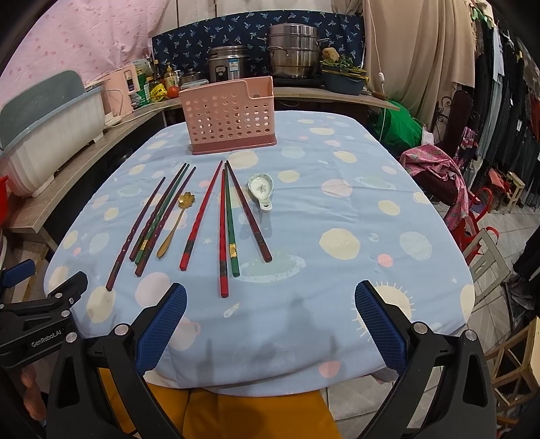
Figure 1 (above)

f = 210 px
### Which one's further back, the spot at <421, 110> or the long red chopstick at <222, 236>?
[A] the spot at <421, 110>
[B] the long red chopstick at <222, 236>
A

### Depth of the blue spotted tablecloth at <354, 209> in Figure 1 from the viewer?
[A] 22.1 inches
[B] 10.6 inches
B

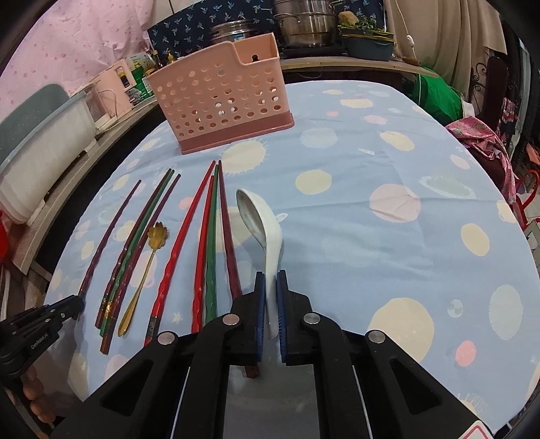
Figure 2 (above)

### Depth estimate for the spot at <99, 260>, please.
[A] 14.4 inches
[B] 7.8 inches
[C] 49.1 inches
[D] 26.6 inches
B

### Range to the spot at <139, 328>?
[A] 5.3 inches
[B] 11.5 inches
A

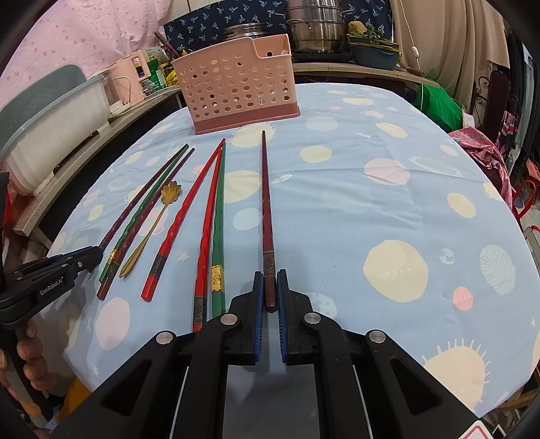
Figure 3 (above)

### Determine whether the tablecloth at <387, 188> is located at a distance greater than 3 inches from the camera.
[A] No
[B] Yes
B

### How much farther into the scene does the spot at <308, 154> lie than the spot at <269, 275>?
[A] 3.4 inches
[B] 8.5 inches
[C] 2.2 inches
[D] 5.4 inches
A

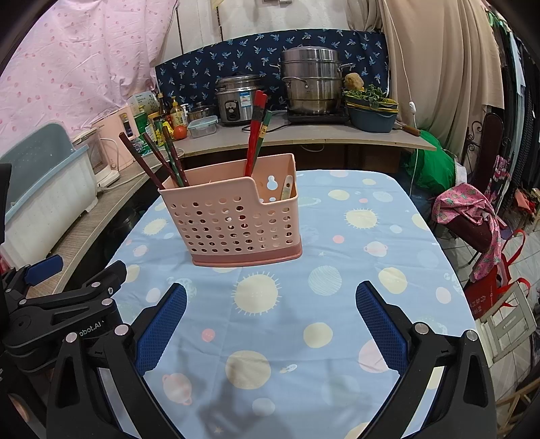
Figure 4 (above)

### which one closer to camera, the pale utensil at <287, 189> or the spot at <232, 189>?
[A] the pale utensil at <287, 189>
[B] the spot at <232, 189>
B

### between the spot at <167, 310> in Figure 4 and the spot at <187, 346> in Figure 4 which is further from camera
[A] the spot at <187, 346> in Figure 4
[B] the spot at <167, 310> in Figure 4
A

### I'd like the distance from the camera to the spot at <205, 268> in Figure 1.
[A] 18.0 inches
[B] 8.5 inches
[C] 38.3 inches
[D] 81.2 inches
B

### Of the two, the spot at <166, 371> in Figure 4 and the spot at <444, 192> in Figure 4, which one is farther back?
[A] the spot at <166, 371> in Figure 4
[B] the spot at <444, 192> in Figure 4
B

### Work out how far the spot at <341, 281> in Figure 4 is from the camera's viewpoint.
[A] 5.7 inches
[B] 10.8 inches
B

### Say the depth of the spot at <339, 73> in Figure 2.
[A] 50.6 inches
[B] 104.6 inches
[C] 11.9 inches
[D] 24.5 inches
D

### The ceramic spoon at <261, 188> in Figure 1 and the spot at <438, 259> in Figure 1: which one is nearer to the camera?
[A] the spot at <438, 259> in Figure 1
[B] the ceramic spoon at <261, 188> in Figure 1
A

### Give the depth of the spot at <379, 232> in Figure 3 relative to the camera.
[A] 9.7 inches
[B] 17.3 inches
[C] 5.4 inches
C

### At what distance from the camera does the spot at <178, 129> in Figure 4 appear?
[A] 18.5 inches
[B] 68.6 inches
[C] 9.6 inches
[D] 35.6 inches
D

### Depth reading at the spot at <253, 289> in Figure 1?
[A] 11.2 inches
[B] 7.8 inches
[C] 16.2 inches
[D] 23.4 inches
B

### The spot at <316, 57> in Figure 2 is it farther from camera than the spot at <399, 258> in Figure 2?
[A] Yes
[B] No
A

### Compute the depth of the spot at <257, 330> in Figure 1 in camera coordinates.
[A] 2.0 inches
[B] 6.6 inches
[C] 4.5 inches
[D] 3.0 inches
B

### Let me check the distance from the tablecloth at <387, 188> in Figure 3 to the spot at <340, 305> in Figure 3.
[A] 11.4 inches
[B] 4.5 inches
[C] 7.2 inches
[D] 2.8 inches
B

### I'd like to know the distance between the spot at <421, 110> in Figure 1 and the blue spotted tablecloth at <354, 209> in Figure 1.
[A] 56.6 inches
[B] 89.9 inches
A

